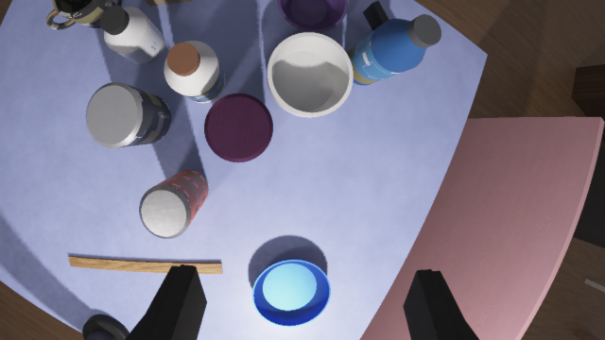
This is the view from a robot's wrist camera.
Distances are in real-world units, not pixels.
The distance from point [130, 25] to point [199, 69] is 4.0 inches.
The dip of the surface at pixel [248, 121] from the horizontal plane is 0 degrees.
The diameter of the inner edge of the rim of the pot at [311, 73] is 3.6 inches.
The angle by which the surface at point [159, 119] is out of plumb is 0 degrees.
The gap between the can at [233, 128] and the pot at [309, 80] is 0.8 inches.
